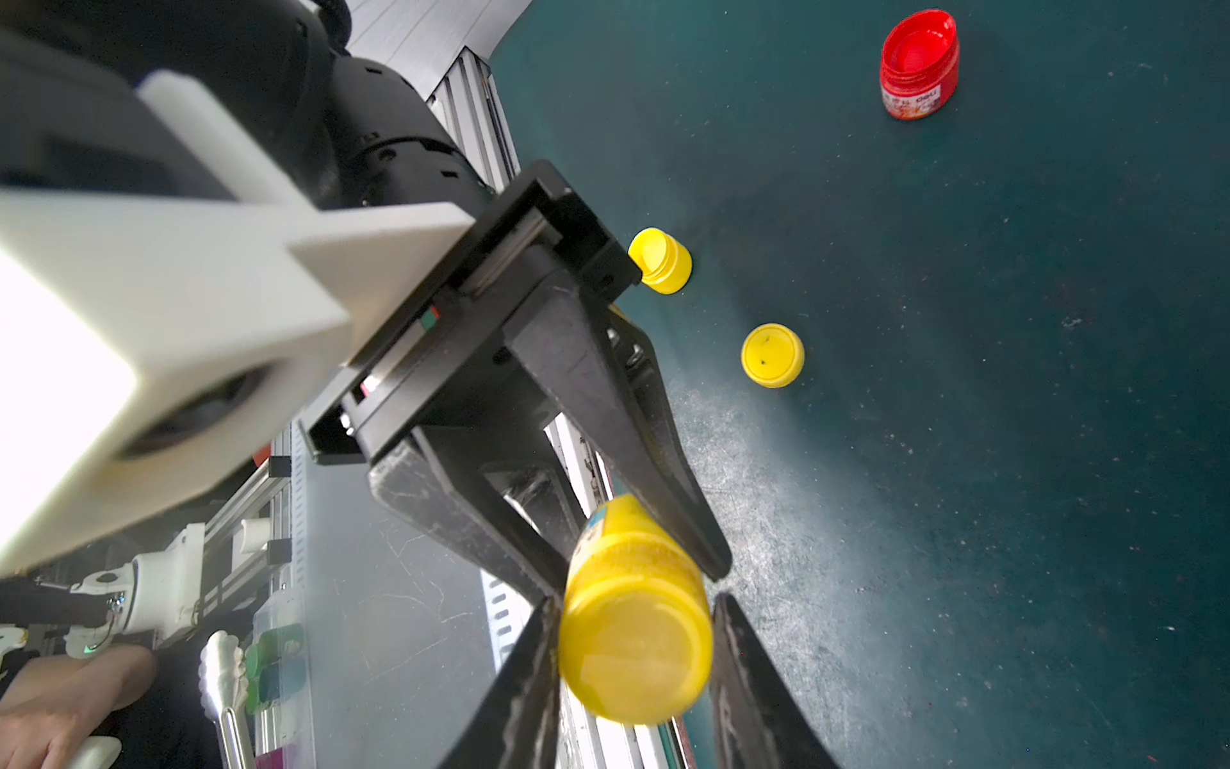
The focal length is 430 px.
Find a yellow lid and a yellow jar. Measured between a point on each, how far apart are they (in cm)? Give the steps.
Yellow lid: pixel (770, 345), depth ≈ 24.5 cm
Yellow jar: pixel (638, 626), depth ≈ 7.8 cm
Gap across the image ≈ 9.9 cm
Depth gap = 24.5 - 7.8 = 16.7 cm
Distance = √(gap across the image² + depth gap²) = √(9.9² + 16.7²) = 19.4 cm
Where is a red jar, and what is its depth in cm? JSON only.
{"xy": [920, 57], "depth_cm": 20.7}
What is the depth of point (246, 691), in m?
0.526
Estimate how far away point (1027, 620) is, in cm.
17.8
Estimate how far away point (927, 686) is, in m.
0.192
